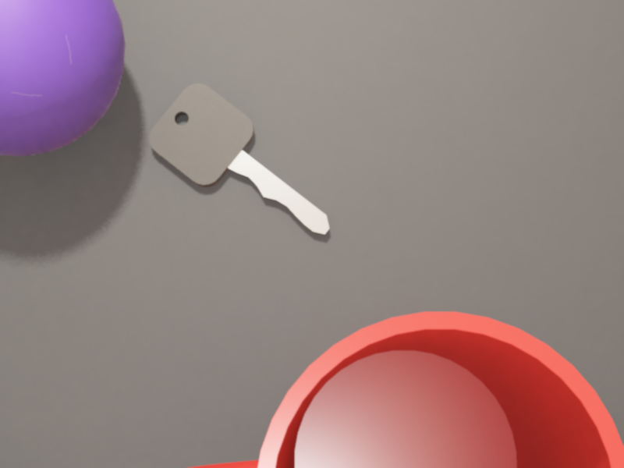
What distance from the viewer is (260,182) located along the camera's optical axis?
0.288 meters

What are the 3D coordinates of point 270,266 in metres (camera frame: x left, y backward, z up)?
(0.012, -0.288, -0.009)

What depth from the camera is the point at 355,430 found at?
27.6 cm

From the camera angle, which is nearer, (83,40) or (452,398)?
(83,40)

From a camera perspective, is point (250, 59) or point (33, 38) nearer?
point (33, 38)

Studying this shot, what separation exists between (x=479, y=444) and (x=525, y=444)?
0.019 meters

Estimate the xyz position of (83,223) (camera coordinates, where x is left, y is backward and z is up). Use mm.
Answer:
(65, -291, 3)

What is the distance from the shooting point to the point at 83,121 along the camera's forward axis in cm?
26.3

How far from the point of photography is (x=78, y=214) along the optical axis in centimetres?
29.1

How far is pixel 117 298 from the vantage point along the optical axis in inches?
11.31

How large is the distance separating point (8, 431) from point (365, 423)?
0.321 ft

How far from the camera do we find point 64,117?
256mm

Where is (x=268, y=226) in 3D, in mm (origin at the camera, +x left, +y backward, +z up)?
(12, -289, 2)

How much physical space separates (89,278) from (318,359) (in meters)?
0.124

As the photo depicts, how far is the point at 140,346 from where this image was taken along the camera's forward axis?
28.5 cm

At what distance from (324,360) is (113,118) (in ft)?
0.457

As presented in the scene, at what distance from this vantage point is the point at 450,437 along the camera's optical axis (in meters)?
0.275

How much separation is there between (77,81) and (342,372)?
0.103 metres

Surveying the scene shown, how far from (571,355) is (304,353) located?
73mm

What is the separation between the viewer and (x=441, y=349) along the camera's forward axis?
250 mm
